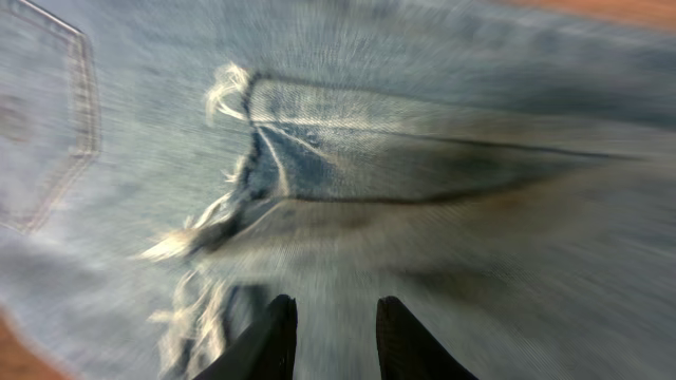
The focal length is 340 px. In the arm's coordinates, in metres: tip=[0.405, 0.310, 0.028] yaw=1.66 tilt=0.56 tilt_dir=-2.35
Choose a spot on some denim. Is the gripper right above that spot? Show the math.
Denim: at (449, 141)
Going straight down, the gripper lands at: (373, 279)
Gap right in the image ≈ 0.028 m
Gap up in the image ≈ 0.051 m
Image right, in the arm's axes = (cos(yaw), sin(yaw)) = (cos(1.66), sin(1.66)) = (-0.089, 0.996)
Image up, in the arm's axes = (-sin(yaw), cos(yaw)) = (-0.996, -0.089)
Move = gap right × image right + gap up × image up = 0.028 × (-0.089, 0.996) + 0.051 × (-0.996, -0.089) = (-0.053, 0.023) m
New position = tip + move = (0.405, 0.310) + (-0.053, 0.023) = (0.352, 0.333) m
Distance to move = √((-0.053)² + 0.023²) = 0.058 m
Lined up (within 0.02 m)? 0.058 ≥ 0.02, so no
